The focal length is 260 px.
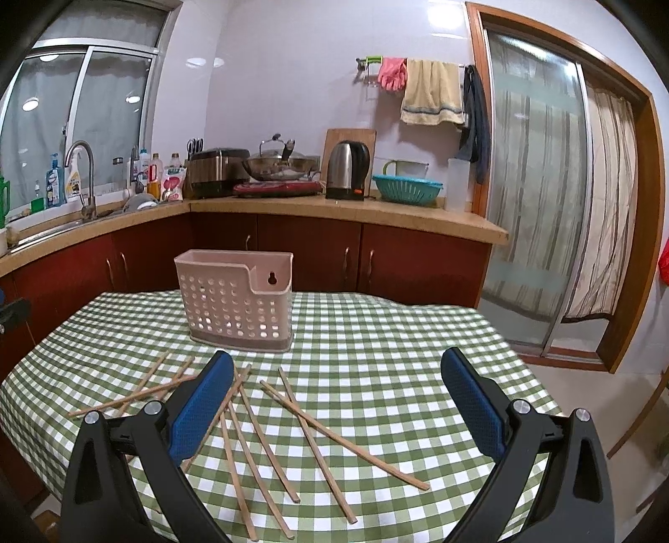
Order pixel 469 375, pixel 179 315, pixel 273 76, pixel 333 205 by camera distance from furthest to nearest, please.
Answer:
pixel 273 76 > pixel 333 205 > pixel 179 315 > pixel 469 375

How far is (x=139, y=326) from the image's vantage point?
15.83 inches

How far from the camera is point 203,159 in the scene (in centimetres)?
94.3

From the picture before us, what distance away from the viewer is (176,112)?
3.705 ft

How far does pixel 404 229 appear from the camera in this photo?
0.676 metres

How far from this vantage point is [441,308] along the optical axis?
0.561m

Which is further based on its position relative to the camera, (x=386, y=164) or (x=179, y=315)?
(x=386, y=164)

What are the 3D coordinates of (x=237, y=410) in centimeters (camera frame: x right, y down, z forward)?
(-12.3, 15.9, 27.4)

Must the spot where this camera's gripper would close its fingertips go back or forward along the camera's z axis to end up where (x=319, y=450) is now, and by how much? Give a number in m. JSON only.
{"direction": "forward", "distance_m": 0.104}

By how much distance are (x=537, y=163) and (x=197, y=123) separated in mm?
2189

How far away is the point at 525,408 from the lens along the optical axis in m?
0.060

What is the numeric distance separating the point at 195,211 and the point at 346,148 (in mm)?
646

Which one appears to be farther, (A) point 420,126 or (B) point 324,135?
(B) point 324,135

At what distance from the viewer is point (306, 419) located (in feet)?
0.878

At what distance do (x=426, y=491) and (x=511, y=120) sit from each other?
169.9 centimetres

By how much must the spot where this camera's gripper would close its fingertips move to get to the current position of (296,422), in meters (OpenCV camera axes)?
(-0.048, 0.129, 0.140)

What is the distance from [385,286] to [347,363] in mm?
414

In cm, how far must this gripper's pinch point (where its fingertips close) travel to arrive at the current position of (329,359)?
26.9

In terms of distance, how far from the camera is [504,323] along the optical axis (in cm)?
139.3

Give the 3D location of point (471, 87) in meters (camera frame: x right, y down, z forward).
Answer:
(0.611, -0.881, 0.784)

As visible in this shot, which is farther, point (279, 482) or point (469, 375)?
point (279, 482)

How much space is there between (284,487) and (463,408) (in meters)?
0.206

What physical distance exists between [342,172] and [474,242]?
533 millimetres

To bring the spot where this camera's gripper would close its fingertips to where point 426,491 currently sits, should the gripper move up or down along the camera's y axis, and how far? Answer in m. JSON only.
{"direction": "down", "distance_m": 0.172}

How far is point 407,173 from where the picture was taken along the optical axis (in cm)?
94.7

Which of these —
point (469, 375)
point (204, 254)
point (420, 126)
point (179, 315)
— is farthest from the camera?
point (420, 126)

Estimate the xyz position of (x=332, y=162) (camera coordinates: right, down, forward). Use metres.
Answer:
(-0.013, -0.453, 0.897)
